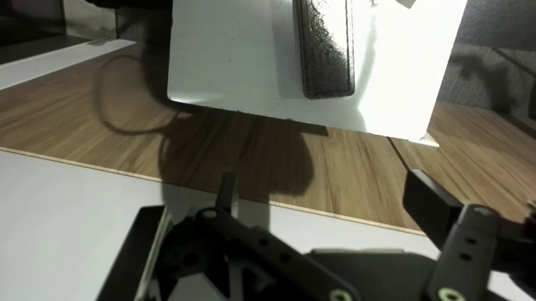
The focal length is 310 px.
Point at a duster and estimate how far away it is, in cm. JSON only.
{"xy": [327, 58], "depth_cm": 30.9}
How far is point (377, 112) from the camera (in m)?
0.346
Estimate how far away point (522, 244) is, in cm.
11.0
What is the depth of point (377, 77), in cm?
33.8
